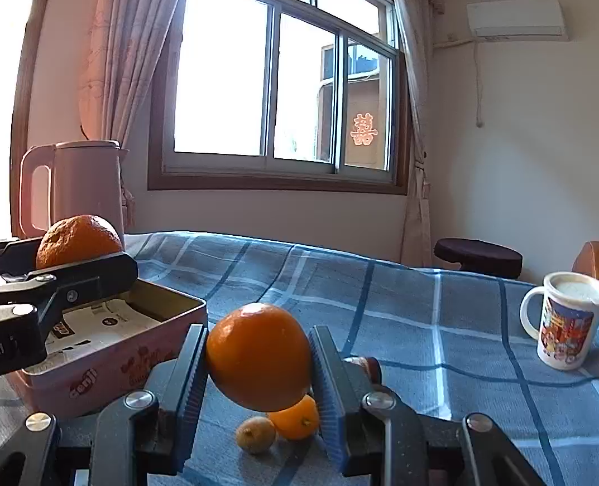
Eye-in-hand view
point <123, 49> depth (centimeters): 95.4
point <364, 424> depth (centimeters): 7.4
point <427, 57> depth (centimeters): 222.9
point <514, 285> depth (centimeters): 43.9
point <207, 52> depth (centimeters): 136.3
point <177, 477> depth (centimeters): 16.4
